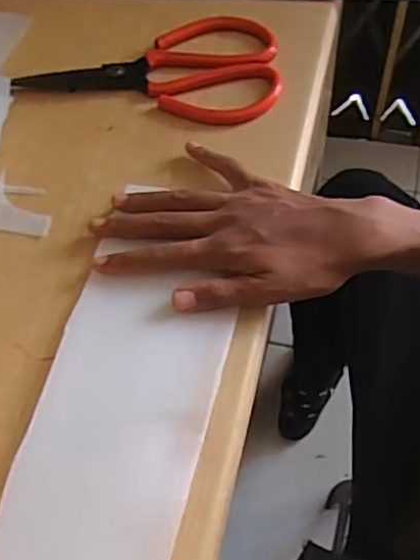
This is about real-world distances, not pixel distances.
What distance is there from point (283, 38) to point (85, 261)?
0.907 ft

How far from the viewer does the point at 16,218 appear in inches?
18.53

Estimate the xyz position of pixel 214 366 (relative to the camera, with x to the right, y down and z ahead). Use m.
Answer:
(0.003, 0.054, 0.400)

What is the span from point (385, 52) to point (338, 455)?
776 mm

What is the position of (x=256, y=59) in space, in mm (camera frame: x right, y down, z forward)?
(38, -178, 521)

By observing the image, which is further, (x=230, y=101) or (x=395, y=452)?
(x=395, y=452)

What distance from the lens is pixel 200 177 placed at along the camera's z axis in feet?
1.55

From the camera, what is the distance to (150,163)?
488 mm

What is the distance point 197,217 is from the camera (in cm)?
43.1

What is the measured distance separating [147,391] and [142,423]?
0.02m

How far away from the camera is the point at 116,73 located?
52.0cm

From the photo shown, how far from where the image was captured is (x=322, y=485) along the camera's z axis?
3.526ft

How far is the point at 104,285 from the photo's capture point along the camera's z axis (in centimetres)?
43.1

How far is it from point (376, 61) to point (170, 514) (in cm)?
123.6

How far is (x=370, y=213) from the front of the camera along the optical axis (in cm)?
41.2

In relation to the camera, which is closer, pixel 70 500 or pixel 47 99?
pixel 70 500

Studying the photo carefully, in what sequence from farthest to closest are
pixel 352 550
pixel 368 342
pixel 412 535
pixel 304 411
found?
pixel 304 411 → pixel 368 342 → pixel 352 550 → pixel 412 535

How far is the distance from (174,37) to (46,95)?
11.5 cm

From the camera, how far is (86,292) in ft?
1.41

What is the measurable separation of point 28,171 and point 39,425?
0.20 m

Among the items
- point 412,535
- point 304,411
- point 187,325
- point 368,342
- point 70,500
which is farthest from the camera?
point 304,411

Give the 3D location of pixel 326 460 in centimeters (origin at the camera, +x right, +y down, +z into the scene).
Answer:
(20.2, 31.0, 110.1)

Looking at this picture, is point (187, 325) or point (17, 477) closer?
point (17, 477)
